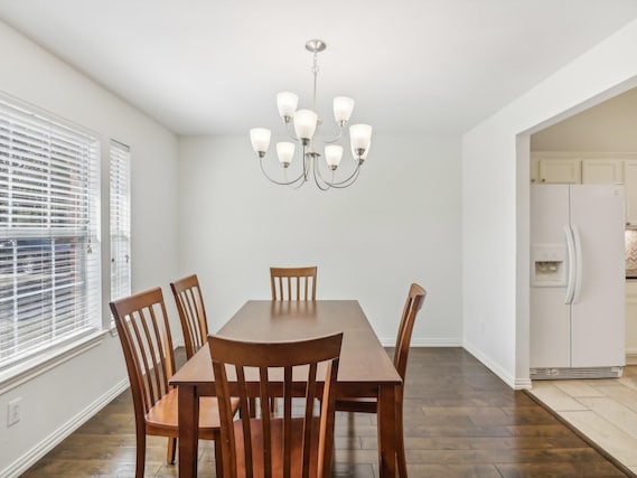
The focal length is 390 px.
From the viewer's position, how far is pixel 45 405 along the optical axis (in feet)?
7.69

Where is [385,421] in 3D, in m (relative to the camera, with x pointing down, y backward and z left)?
(0.72, -1.52, -0.26)

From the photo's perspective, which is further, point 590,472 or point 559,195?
point 559,195

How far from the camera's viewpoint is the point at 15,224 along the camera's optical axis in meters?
2.17

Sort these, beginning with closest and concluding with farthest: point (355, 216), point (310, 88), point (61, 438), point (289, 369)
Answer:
point (289, 369) < point (61, 438) < point (310, 88) < point (355, 216)

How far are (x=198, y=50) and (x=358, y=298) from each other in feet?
9.93

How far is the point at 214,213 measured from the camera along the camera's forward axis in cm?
450

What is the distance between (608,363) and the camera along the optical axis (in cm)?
334

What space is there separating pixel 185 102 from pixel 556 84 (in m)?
2.90

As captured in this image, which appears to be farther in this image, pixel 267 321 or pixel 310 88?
pixel 310 88

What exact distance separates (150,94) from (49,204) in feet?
4.06

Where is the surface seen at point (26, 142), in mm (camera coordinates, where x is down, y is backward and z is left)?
(-553, -2247, 1677)

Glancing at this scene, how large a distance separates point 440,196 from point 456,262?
785 mm

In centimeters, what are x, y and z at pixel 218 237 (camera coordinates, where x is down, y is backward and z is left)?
(-1, -450, 115)

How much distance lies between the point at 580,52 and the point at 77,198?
11.3 feet

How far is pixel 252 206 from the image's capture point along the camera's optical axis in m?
4.49

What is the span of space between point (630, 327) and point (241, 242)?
4.03 metres

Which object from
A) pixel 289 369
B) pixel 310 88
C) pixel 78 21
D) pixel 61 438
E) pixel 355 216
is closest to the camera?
pixel 289 369

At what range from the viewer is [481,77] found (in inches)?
110

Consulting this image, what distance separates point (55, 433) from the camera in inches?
94.6

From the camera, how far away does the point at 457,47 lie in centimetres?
233

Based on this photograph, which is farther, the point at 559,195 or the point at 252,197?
the point at 252,197

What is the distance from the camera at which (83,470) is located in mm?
2148
